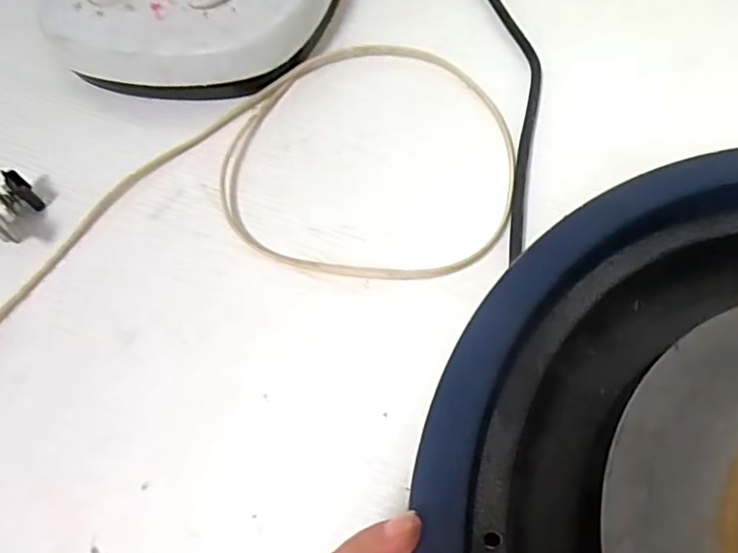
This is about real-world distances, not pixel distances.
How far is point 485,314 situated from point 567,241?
0.142 feet

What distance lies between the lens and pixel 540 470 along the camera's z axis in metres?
0.20

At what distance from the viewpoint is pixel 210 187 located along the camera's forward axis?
1.203 feet

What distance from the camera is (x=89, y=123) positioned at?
40.3 cm

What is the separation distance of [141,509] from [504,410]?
0.18m

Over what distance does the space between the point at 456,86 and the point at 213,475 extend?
0.27 metres

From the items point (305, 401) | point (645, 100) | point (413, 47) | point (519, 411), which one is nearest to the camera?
point (519, 411)

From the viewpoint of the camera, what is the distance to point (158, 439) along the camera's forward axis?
11.27 inches

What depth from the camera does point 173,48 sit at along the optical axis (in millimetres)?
370

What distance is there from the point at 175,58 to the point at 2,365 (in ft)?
0.65

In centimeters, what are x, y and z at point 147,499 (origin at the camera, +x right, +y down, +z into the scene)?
(-10.0, 10.3, 27.3)

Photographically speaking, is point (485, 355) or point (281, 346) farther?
point (281, 346)

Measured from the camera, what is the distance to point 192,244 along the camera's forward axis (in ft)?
1.15

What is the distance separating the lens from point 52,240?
1.169ft

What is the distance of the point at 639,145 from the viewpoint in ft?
1.11

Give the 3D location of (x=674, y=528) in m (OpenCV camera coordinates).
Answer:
(0.096, 0.079, 0.167)

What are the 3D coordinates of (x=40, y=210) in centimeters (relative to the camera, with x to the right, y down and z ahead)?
(-19.0, -3.7, 36.9)

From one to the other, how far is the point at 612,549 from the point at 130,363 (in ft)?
0.80

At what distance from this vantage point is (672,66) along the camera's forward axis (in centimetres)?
37.1

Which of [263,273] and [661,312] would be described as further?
[263,273]

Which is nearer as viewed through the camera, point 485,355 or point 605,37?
point 485,355

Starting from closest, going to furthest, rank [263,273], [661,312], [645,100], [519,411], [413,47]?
[519,411]
[661,312]
[263,273]
[645,100]
[413,47]

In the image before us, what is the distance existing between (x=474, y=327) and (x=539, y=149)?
0.600 ft
